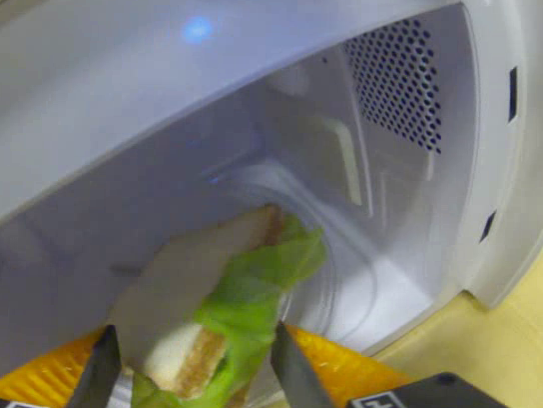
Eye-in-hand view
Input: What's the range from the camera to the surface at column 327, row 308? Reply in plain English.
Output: The depth of the surface at column 327, row 308 is 0.195 m.
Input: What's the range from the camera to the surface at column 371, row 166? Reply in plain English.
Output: The depth of the surface at column 371, row 166 is 0.170 m.
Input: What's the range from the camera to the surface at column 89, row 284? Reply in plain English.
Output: The depth of the surface at column 89, row 284 is 0.254 m.
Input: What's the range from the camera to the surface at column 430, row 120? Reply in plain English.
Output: The depth of the surface at column 430, row 120 is 0.109 m.
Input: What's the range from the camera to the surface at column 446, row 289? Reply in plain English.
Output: The depth of the surface at column 446, row 289 is 0.176 m.
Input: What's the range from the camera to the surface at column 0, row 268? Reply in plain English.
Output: The depth of the surface at column 0, row 268 is 0.222 m.
